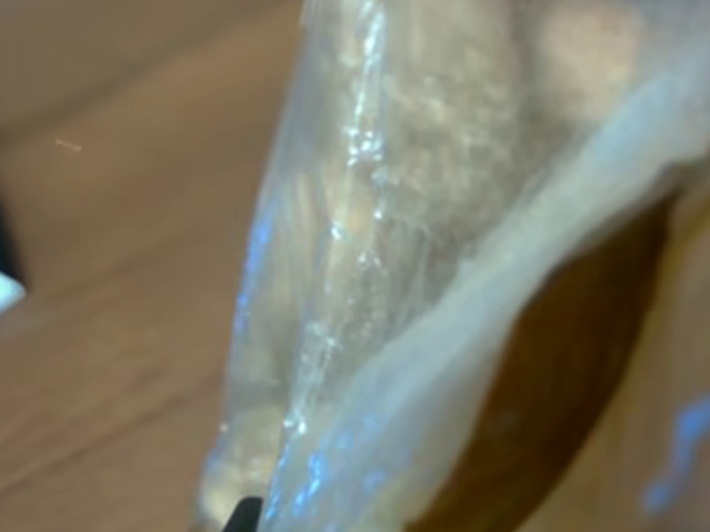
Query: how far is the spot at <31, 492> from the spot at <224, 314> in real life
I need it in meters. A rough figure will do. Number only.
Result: 0.20
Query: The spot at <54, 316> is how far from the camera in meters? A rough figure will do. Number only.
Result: 0.54
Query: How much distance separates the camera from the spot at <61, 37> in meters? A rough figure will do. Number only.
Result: 0.53
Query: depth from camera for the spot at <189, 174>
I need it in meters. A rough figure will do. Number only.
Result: 0.54
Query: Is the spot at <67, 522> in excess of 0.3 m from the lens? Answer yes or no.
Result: yes
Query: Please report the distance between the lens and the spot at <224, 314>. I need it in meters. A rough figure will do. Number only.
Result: 0.49
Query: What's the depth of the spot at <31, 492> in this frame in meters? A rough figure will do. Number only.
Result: 0.51
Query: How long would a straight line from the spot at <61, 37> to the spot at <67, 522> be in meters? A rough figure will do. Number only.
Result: 0.37
